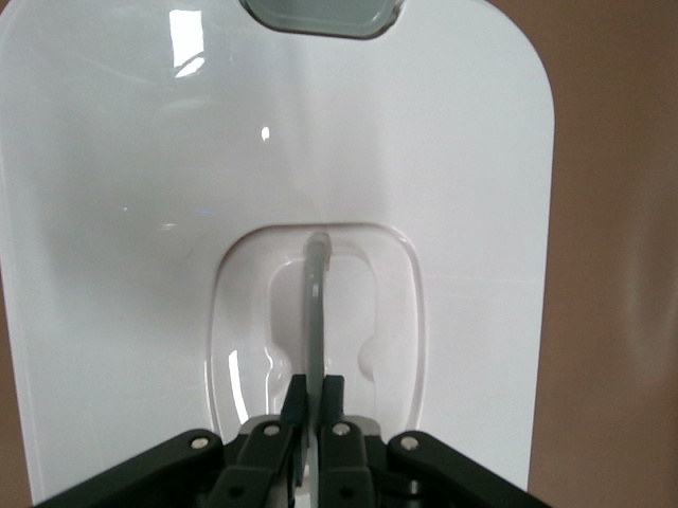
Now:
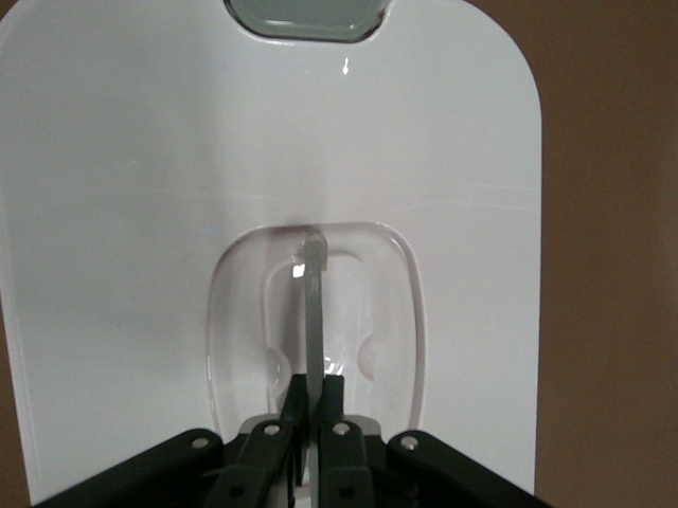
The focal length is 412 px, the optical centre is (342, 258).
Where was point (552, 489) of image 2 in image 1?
hidden
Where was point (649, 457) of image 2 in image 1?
[589, 455]
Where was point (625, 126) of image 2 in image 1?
[594, 180]
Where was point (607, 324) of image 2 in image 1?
[556, 353]
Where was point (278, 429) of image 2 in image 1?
on the gripper
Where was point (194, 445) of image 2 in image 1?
on the gripper
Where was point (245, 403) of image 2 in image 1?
hidden
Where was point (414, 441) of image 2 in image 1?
on the gripper
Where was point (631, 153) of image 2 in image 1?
[599, 206]
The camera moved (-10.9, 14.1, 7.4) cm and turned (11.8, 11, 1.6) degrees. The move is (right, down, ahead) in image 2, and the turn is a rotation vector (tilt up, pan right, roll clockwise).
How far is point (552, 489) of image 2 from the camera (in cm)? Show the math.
Same point in image 1: hidden, so can't triangulate
Depth by eye: about 41.6 cm
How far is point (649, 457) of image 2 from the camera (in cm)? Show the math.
Same point in image 1: (589, 455)
Lens distortion: small
Without the rotation = (589, 455) rotated by (-11.8, -11, -1.6) degrees = (520, 539)
Shift in x = 520 - 649 = -129 px
Pixels from centre = 520 - 342 = 178 px
Depth = (focal length * move right - pixels from centre * move ahead) / shift = (412 * (-10.9) - 178 * 7.4) / (-129) = (-4490.8 - 1317.2) / (-129) = -5808 / (-129) = 45.0 cm
